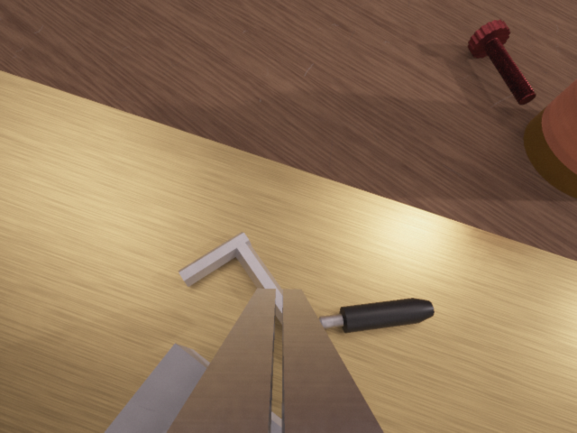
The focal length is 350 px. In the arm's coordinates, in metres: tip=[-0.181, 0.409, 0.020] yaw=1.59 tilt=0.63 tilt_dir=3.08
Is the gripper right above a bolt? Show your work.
Bolt: pixel (500, 59)
Going straight down, the gripper lands at: (276, 306)
Gap right in the picture ~ 0.138 m
Gap up in the picture ~ 0.157 m
Picture right, in the arm's axes = (cos(yaw), sin(yaw)) = (cos(1.59), sin(1.59)) = (-0.019, 1.000)
Picture up, in the arm's axes = (-sin(yaw), cos(yaw)) = (-1.000, -0.019)
Move = gap right * picture right + gap up * picture up = 0.138 * (-0.019, 1.000) + 0.157 * (-1.000, -0.019) = (-0.160, 0.135) m
Goal = tip + move = (-0.181, 0.409) + (-0.160, 0.135) = (-0.341, 0.544) m
Length of the move = sqrt((-0.160)**2 + 0.135**2) = 0.209 m
Lined up (within 0.02 m)? 0.209 >= 0.02, so no
